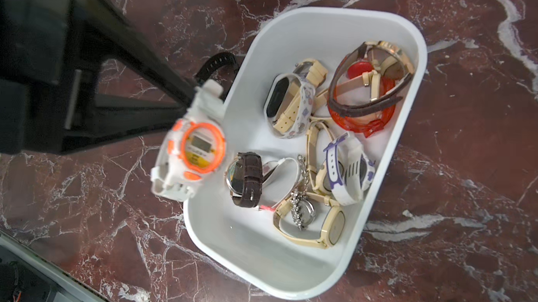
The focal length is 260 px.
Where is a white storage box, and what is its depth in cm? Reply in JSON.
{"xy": [233, 233], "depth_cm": 29.7}
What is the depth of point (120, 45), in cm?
10.6
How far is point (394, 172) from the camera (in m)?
0.255
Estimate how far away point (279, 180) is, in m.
0.279
